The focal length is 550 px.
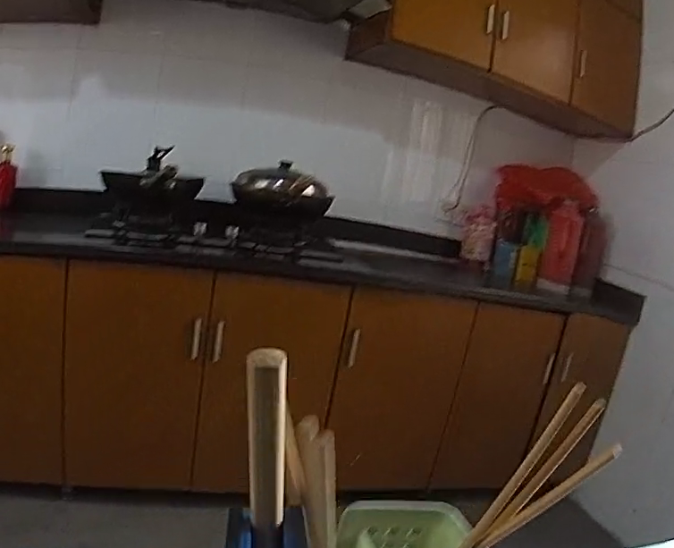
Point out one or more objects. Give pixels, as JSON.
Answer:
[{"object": "bamboo chopstick", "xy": [266, 451]}]

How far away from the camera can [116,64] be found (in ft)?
5.532

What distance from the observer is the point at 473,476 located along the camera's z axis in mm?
1788

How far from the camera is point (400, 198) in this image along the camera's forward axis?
2.098 metres

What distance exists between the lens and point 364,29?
179.0 cm

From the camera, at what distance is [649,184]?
74.36 inches

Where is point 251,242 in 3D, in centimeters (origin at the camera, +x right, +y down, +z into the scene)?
(-23.7, -9.1, 154.0)

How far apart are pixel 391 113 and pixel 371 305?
0.872 metres

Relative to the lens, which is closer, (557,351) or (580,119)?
(557,351)

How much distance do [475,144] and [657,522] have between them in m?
1.589

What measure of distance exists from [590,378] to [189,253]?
4.794 feet

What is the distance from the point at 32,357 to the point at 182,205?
608 mm

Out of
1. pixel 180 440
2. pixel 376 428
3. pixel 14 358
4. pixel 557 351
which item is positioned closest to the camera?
pixel 14 358

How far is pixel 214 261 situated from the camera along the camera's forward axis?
1.358 metres

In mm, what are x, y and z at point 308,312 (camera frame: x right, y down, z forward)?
(-75, 102, 1468)

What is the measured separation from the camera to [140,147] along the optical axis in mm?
1763

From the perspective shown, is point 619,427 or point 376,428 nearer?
point 376,428

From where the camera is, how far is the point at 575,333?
5.834 feet
